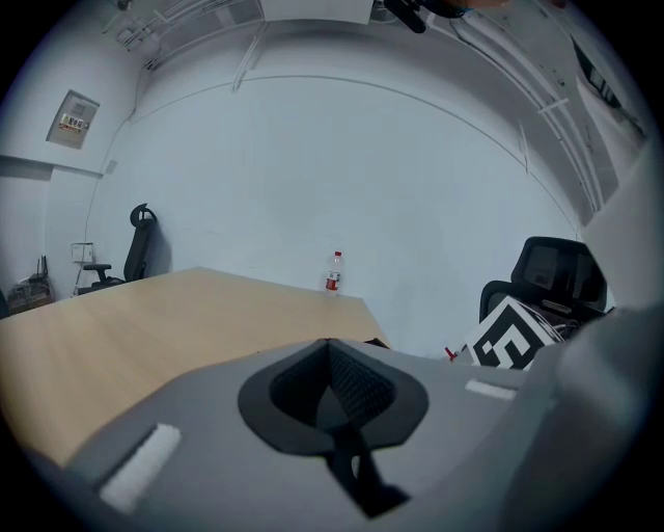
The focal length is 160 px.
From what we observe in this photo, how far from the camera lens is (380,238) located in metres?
0.822

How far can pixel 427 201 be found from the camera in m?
0.800

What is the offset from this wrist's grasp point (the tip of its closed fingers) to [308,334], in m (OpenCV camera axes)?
(-0.068, 0.149, 0.318)

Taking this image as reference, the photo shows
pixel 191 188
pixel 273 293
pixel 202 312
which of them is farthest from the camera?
pixel 191 188

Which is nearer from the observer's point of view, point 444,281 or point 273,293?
point 273,293

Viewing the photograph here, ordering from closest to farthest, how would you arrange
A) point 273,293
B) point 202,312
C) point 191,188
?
point 202,312 → point 273,293 → point 191,188

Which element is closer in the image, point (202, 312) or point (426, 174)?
point (202, 312)

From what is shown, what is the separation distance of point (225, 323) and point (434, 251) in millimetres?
1056

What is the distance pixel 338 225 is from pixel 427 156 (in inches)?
28.83

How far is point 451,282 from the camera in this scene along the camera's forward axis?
2.828ft

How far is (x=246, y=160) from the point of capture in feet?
2.467

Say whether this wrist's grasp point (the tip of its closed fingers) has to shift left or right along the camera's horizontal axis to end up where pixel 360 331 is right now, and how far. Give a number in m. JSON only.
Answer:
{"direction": "right", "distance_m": 0.094}

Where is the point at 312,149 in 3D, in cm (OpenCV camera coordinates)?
(-9.3, -64.0, 75.5)

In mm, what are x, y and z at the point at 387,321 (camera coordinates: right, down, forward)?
(349, 347, 880)

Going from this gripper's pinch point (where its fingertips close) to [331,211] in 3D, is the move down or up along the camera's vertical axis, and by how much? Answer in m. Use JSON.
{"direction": "up", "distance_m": 0.331}

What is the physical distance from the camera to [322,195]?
790 millimetres

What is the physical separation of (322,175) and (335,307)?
0.679 metres

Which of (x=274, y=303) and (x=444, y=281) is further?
(x=444, y=281)

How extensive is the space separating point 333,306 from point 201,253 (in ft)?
2.830

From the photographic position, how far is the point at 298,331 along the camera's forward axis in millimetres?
430

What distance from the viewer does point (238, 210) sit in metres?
0.790

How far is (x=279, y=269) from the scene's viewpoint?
836 mm

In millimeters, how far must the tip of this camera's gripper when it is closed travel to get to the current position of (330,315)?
489

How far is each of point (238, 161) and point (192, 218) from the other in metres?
0.458

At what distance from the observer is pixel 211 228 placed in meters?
0.798

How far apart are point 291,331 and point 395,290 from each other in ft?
2.160

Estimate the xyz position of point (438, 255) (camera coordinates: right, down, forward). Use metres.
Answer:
(0.660, -0.055, 0.839)
